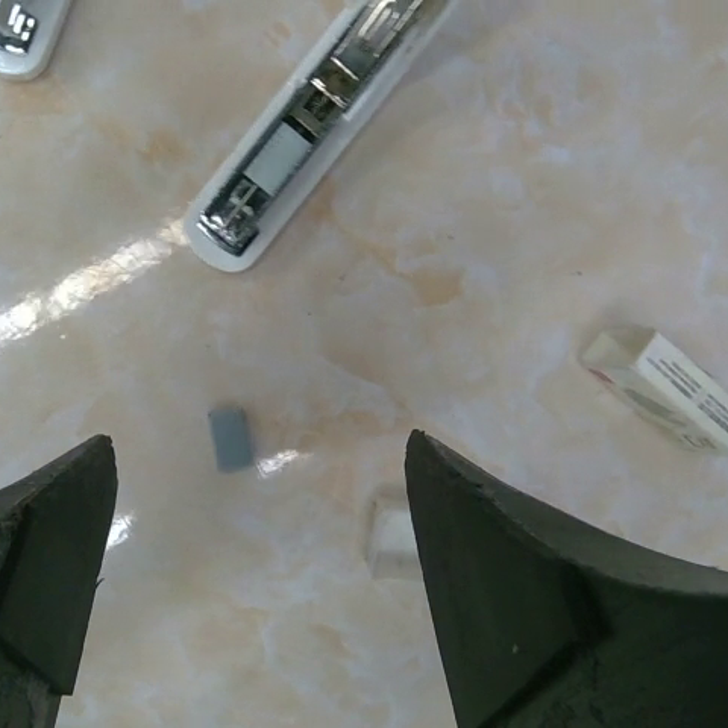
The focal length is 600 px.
Moving forward 20 cm along where it's aimed, does the hand stay short of the opened stapler seen at [308, 137]? Write 1 for yes and 0 for no.
Answer:
0
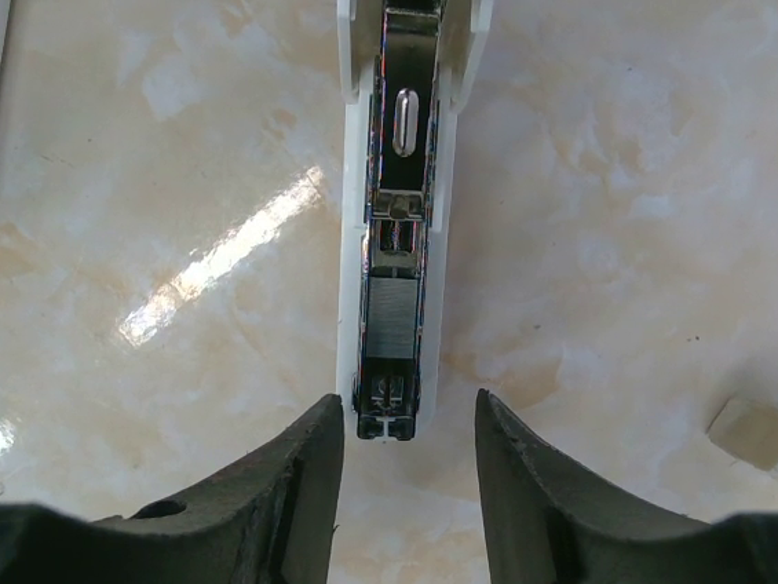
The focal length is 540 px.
Moving forward 4 cm along where it's aimed, does the hand stay short of the open stapler seen at [393, 204]? Write 1 for yes and 0 for no.
Answer:
0
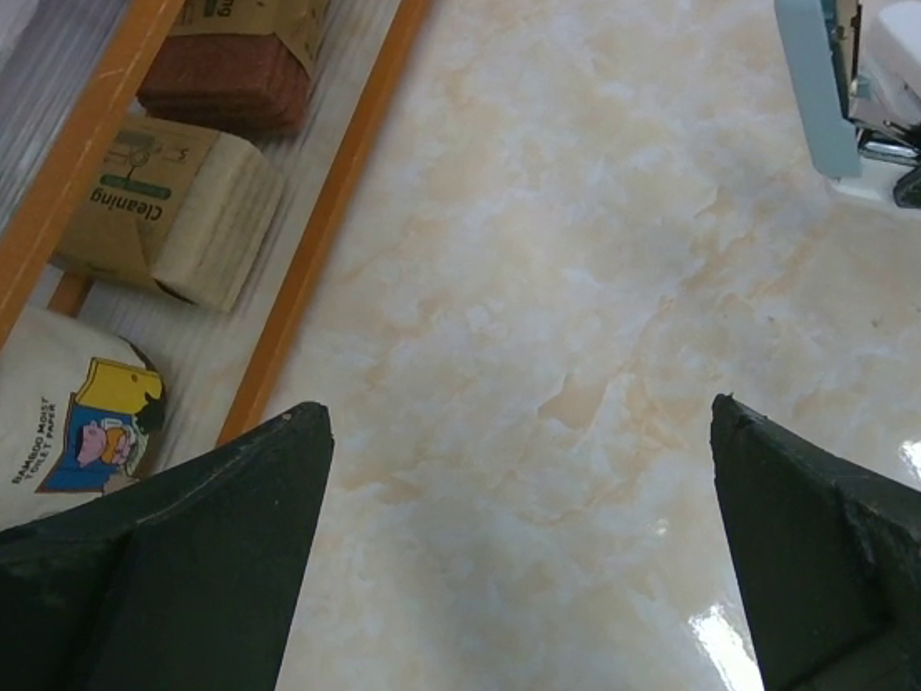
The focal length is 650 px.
Moving forward 12 cm along where it's aimed, does the hand stay short of the stocked wooden rack seen at [327, 207]? Write 1 for yes and 0 for no.
Answer:
1
